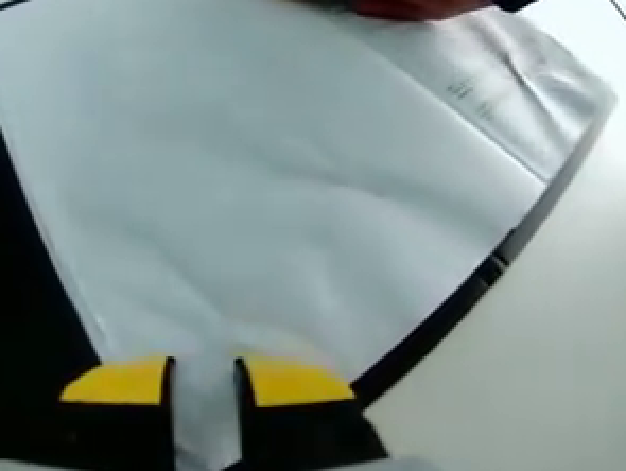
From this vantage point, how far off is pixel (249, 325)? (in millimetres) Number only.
138

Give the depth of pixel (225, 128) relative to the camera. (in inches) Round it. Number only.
7

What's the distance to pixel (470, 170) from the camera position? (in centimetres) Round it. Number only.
19

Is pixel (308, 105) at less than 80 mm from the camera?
No

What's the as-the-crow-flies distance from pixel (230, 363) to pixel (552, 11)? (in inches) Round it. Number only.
18

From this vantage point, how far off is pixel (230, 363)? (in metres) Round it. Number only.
0.13

